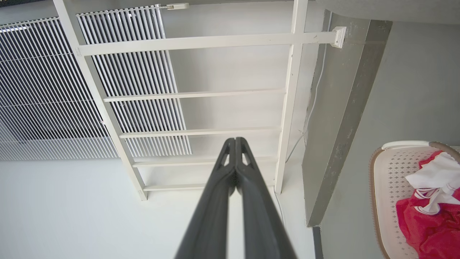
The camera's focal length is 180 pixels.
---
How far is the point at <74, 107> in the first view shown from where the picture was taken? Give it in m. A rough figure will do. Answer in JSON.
{"answer_m": 0.95}
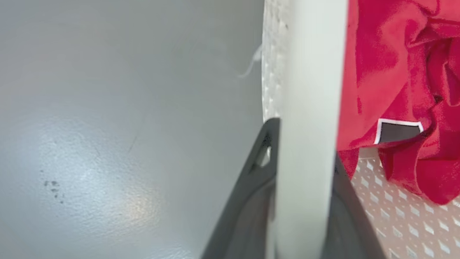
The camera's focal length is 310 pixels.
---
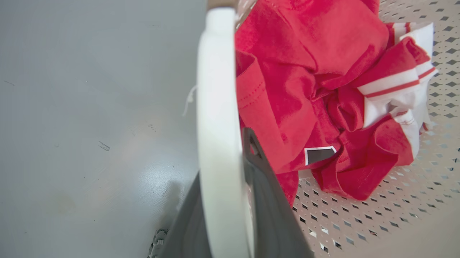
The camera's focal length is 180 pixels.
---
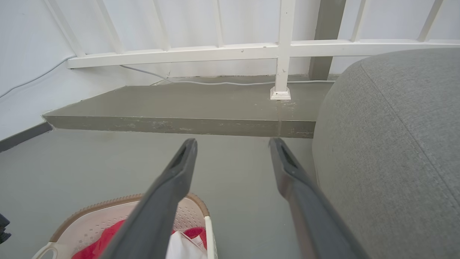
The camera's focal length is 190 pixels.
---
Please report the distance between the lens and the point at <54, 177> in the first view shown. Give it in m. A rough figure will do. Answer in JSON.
{"answer_m": 1.17}
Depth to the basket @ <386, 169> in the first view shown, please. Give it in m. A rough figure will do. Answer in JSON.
{"answer_m": 0.43}
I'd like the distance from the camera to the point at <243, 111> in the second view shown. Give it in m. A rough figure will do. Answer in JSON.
{"answer_m": 0.23}
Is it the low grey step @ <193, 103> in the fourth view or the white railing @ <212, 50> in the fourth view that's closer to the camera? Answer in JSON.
{"answer": "white railing"}
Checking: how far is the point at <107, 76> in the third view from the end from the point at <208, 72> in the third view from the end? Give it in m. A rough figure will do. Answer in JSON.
{"answer_m": 0.06}
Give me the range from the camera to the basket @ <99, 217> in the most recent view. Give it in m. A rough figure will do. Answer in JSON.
{"answer_m": 0.33}
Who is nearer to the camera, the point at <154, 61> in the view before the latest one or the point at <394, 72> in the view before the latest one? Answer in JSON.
{"answer": "point at <394, 72> in the view before the latest one"}
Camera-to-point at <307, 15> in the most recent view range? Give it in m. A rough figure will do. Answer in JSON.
{"answer_m": 0.72}
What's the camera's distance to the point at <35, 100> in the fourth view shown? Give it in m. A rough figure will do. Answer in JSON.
{"answer_m": 0.72}
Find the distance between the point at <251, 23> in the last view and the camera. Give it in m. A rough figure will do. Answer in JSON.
{"answer_m": 0.76}
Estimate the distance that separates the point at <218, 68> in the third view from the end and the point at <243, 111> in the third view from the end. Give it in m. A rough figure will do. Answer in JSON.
{"answer_m": 0.04}
